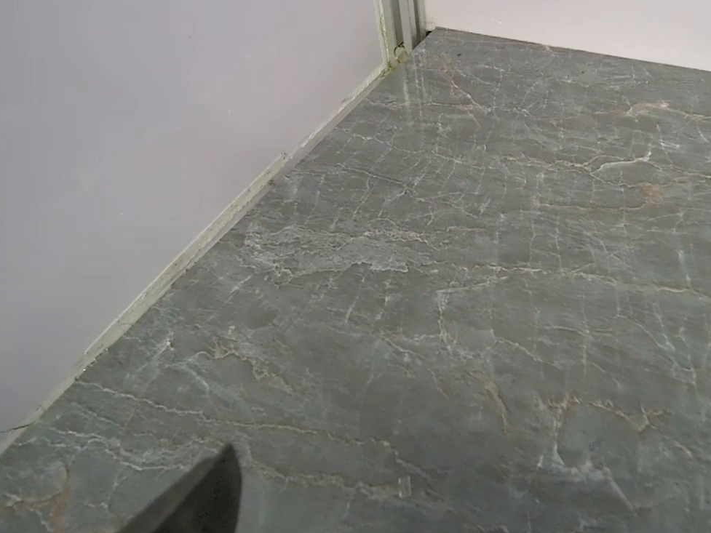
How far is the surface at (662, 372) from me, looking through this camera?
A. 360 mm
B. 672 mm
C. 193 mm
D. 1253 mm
C
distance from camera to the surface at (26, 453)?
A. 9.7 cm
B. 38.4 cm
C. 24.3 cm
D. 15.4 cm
C
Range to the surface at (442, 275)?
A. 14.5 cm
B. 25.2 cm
B
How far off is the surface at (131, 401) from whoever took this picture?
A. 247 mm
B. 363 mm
A
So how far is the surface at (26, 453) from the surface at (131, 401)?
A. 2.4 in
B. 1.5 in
B
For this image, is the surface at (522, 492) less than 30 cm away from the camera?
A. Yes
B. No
A
